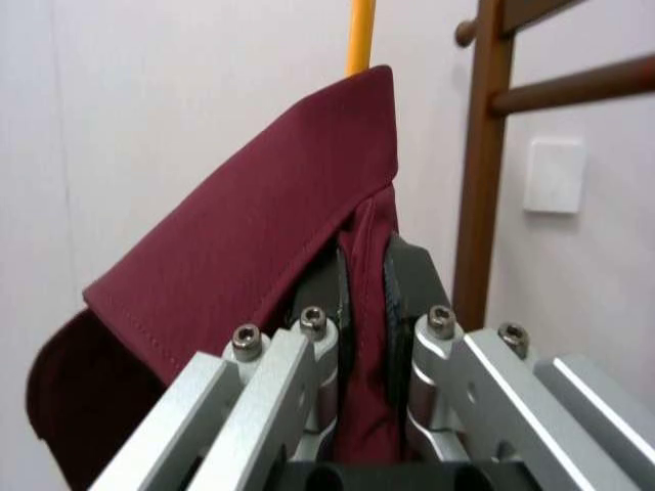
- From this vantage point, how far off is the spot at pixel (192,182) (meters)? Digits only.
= 0.522
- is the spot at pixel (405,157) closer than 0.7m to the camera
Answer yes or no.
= yes
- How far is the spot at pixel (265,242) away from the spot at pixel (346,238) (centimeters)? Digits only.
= 2.9
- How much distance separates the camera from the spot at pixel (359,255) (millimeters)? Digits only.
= 117
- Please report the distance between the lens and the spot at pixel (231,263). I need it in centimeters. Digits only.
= 11.7
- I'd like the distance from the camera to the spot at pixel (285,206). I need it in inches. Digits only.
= 4.8
